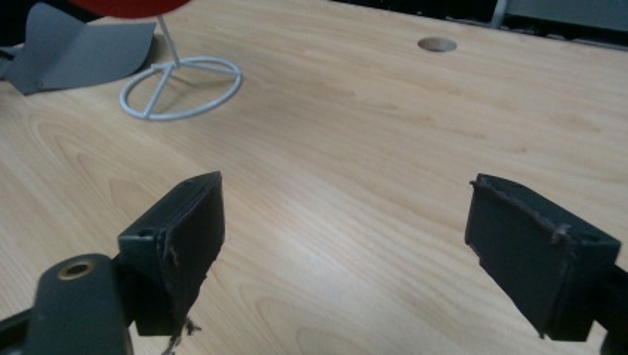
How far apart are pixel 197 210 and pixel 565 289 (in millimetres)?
81

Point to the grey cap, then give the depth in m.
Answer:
(73,48), 0.399 m

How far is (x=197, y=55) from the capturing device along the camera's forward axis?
439 mm

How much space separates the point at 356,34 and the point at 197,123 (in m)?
0.269

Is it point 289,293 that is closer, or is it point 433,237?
point 289,293

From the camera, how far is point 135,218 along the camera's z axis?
0.779 feet

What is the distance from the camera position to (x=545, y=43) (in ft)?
1.334

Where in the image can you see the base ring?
(181, 88)

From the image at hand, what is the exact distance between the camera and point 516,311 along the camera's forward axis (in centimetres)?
17.5

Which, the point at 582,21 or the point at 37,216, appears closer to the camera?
the point at 37,216

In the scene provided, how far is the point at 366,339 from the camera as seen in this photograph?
16.9cm

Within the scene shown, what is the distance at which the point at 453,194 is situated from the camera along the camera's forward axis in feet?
0.778

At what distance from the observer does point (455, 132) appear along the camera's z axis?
0.288 meters

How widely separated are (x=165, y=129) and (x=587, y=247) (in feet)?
1.080

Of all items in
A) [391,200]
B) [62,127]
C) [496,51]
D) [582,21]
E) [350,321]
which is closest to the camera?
[350,321]

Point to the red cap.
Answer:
[122, 5]

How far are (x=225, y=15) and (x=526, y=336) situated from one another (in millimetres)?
590

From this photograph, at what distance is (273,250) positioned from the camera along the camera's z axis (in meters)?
0.211

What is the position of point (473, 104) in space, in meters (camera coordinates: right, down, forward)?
(0.159, -0.073, 0.320)

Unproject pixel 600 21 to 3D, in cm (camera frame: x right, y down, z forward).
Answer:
(113.6, -61.7, 127.0)
